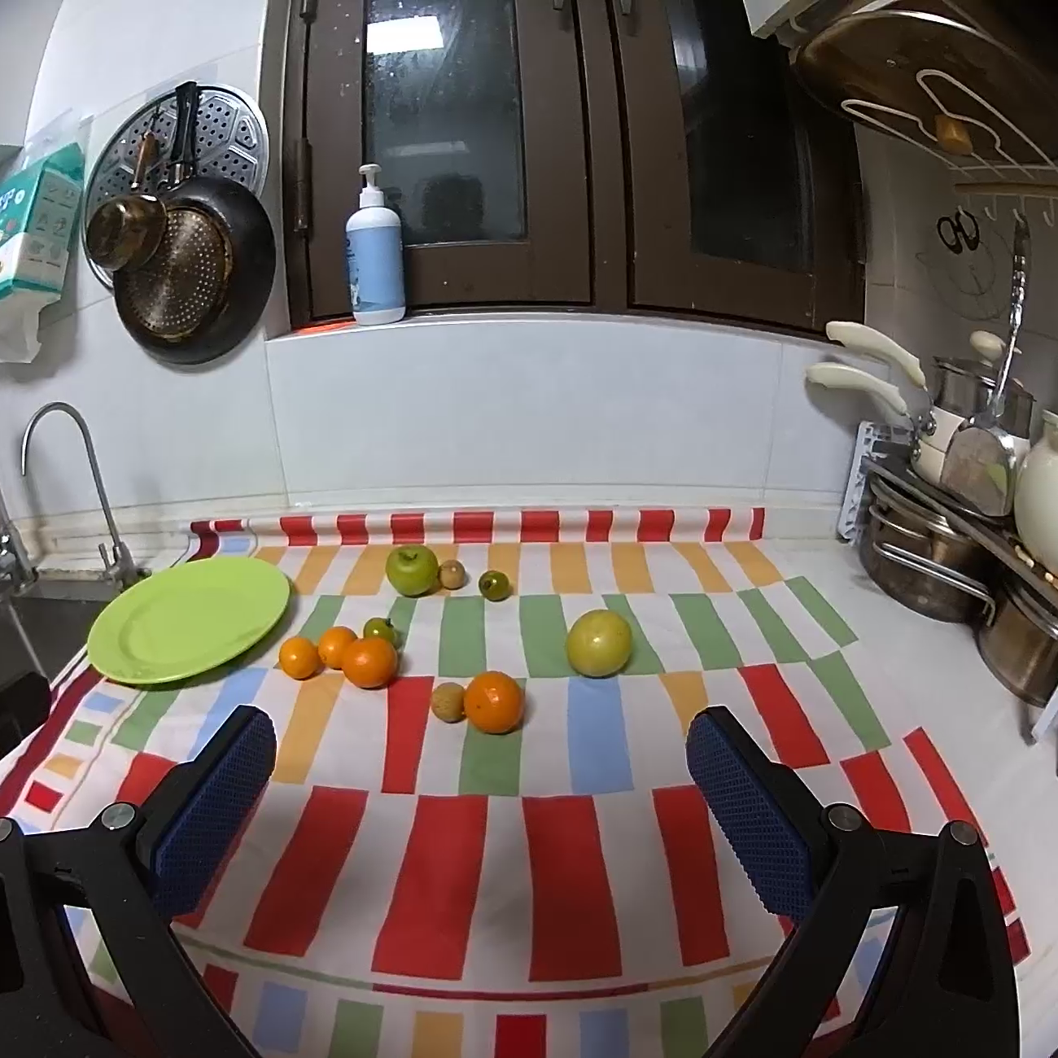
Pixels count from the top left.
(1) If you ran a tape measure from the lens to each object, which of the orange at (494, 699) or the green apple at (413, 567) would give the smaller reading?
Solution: The orange.
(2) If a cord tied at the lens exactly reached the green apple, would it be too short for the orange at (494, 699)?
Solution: No.
